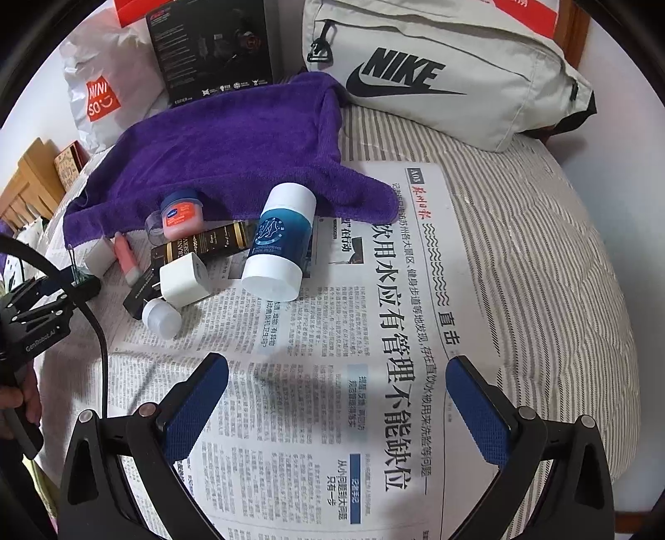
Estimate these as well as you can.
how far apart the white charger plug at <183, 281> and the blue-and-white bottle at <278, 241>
69 millimeters.
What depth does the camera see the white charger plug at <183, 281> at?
143 millimeters.
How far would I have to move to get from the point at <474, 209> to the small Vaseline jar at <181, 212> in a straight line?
244 millimeters.
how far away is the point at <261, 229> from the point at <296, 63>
439 millimeters.
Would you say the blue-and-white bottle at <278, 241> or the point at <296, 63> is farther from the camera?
The point at <296, 63>.
